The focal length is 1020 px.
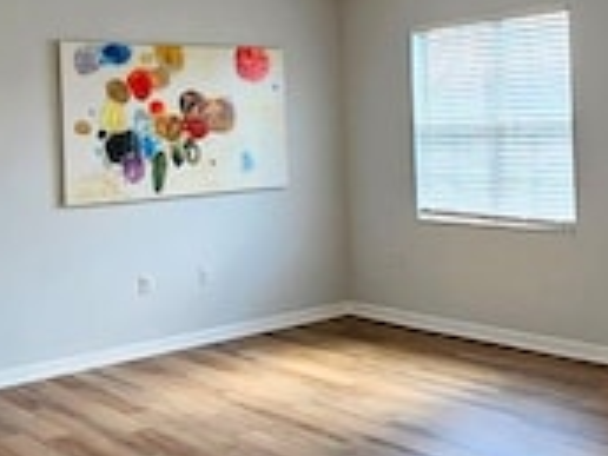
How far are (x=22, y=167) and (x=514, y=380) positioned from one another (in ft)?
9.77

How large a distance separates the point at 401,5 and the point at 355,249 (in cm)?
179

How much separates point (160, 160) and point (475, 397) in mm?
2632

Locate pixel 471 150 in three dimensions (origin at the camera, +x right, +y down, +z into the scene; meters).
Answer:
(1.06, -0.48, 6.40)

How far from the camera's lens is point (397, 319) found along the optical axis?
7.10m

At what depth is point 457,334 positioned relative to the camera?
6563mm

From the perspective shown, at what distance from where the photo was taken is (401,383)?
18.0 ft

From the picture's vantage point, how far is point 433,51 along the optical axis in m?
6.61

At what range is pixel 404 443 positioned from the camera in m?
4.50

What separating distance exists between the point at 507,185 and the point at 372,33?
62.6 inches

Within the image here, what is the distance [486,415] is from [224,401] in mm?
1385

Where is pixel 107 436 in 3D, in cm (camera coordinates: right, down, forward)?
(-80, 90, 509)

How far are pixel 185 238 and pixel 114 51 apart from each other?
4.04ft

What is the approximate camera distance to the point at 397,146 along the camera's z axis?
6955 mm

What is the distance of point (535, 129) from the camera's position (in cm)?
589

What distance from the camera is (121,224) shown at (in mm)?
6640

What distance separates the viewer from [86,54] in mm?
6381

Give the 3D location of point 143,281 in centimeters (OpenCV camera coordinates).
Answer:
(-89, 30, 673)
